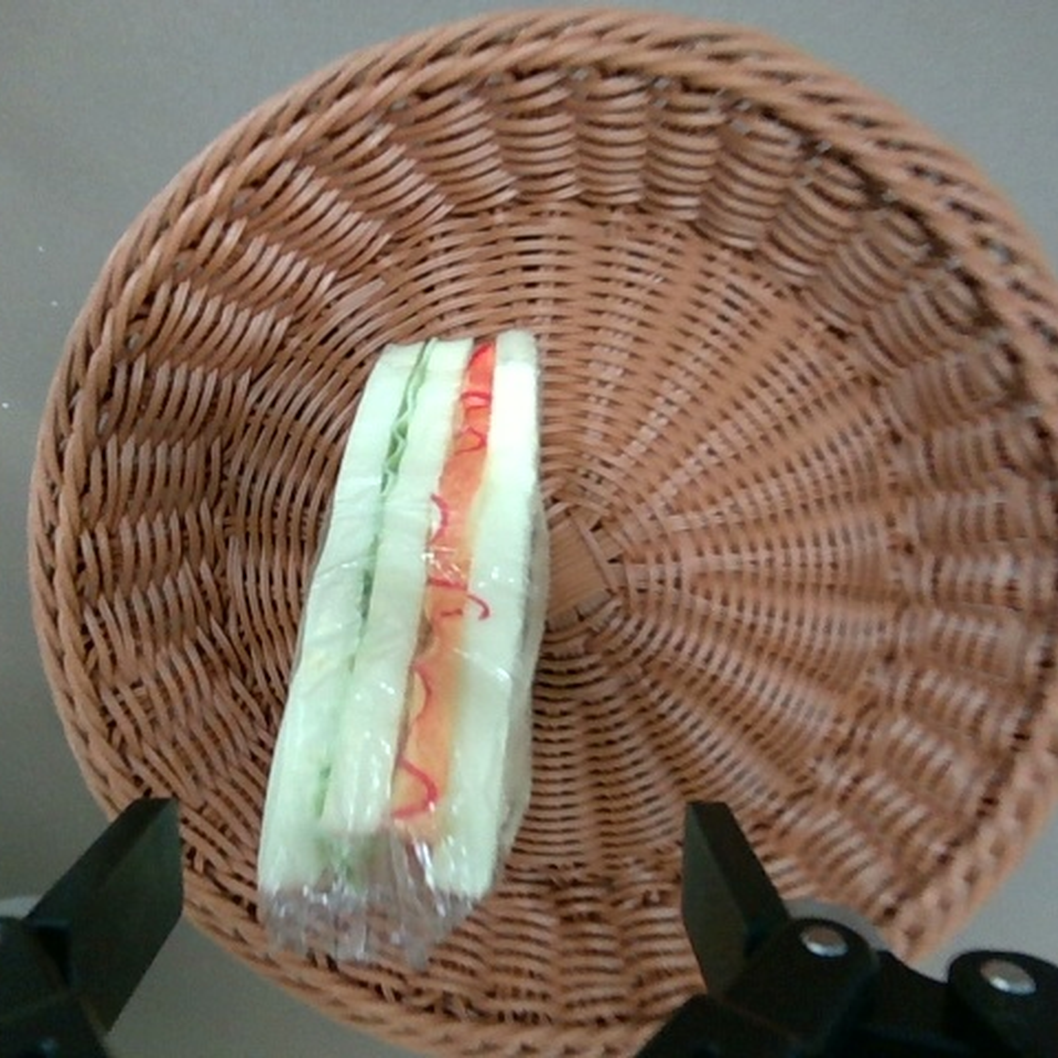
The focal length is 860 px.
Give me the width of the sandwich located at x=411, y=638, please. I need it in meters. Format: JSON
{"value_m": 0.055}
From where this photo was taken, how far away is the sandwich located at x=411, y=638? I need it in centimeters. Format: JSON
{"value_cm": 18.8}
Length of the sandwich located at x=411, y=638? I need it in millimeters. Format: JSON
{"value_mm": 149}
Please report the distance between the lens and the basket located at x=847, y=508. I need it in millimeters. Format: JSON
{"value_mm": 260}
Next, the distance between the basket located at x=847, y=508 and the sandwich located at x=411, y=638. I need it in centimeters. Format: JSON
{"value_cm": 14.8}
